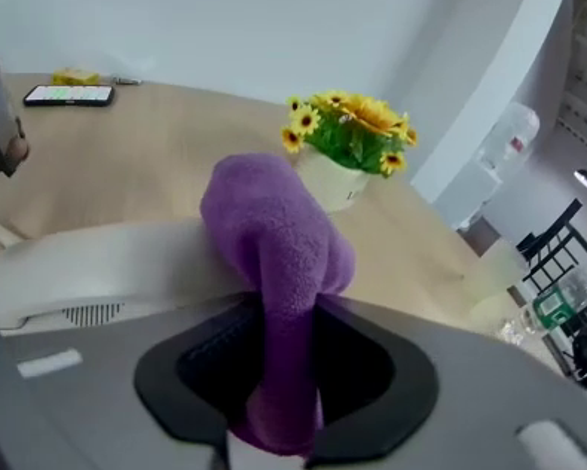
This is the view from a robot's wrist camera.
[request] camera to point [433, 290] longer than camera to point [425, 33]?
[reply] No
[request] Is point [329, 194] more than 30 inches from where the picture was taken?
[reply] No
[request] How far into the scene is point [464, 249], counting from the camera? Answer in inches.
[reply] Estimated at 16.9 inches.
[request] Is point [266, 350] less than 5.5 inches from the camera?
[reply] Yes
